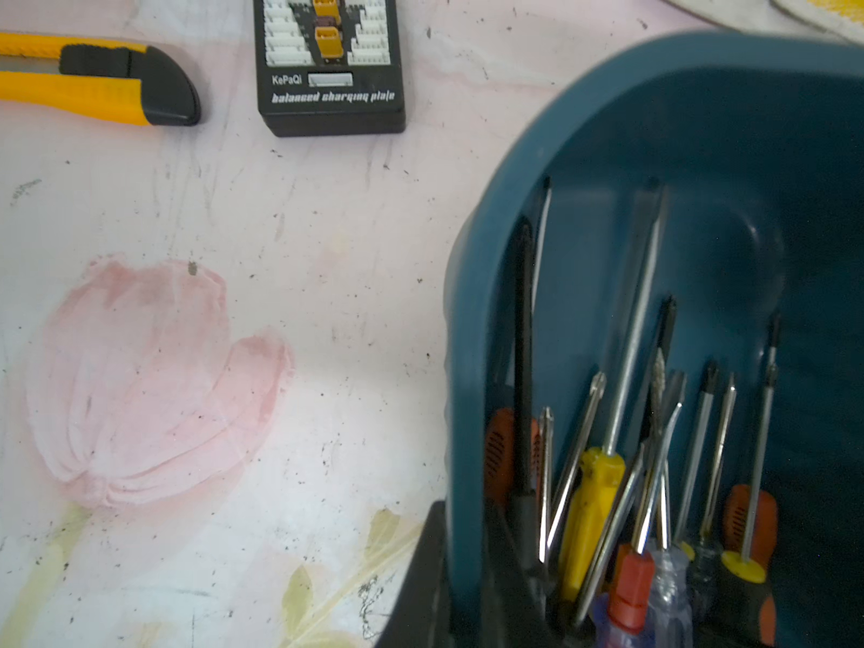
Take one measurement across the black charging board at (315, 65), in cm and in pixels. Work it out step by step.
Real size ≈ 6.8 cm
Opposite edges: (256, 68), (401, 63)
Size in pixels = √((401 − 256)² + (68 − 63)²) = 145 px
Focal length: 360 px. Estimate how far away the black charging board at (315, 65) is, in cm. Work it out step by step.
Depth = focal length × real size ÷ size in pixels = 360 × 6.8 ÷ 145 = 16.9 cm
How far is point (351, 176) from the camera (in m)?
0.191
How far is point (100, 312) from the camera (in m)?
0.171
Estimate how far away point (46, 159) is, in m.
0.176
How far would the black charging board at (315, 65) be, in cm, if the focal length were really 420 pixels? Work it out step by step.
Depth = focal length × real size ÷ size in pixels = 420 × 6.8 ÷ 145 = 19.7 cm
